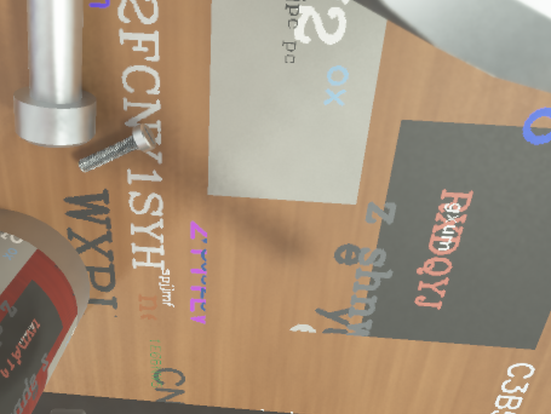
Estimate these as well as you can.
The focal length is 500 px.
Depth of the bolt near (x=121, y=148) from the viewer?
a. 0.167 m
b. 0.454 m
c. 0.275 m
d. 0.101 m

a.

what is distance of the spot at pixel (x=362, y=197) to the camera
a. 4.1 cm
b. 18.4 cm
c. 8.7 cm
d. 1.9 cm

b.

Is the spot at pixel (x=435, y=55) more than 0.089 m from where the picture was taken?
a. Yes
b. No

a.

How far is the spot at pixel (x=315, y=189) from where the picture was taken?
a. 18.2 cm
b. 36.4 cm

a.

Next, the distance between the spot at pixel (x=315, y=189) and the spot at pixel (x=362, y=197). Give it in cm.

1.7 cm

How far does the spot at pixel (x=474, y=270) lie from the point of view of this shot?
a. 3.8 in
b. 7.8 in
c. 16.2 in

b.

